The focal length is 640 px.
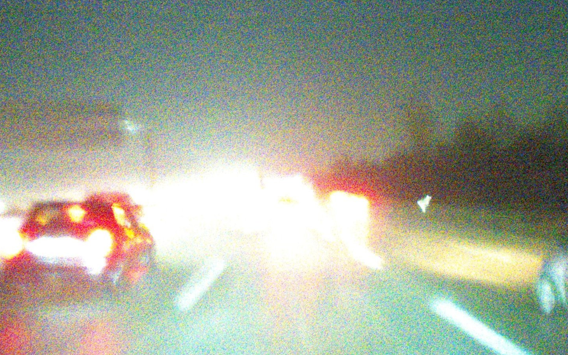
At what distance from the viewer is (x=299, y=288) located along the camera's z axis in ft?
36.1

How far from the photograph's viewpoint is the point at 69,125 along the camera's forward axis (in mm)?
56416

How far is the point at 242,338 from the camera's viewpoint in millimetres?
7034

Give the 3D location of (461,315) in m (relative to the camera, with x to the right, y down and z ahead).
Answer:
(2.38, 1.76, 8.42)

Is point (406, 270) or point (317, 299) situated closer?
point (317, 299)

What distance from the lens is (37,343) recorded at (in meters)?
6.69

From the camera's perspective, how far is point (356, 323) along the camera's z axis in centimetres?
784

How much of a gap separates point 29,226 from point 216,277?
4739 mm

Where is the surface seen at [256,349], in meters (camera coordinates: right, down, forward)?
(-0.29, 1.68, 6.48)

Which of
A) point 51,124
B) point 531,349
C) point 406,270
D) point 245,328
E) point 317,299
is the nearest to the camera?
point 531,349

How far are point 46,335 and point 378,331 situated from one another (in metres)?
4.00

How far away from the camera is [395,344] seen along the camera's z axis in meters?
6.72

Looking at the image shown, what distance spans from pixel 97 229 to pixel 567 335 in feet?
19.3

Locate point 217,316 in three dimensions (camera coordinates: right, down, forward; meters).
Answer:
(-0.87, 1.73, 8.31)

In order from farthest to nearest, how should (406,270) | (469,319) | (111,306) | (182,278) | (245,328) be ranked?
1. (406,270)
2. (182,278)
3. (111,306)
4. (469,319)
5. (245,328)

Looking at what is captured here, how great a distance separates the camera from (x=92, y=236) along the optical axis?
26.6ft

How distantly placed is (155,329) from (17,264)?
200cm

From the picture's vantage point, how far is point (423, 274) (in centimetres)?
1264

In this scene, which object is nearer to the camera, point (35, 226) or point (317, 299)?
point (35, 226)

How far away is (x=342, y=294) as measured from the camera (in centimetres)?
1037

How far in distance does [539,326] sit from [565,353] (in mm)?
1359

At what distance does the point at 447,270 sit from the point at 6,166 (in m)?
9.44

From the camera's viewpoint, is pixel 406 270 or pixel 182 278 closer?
pixel 182 278
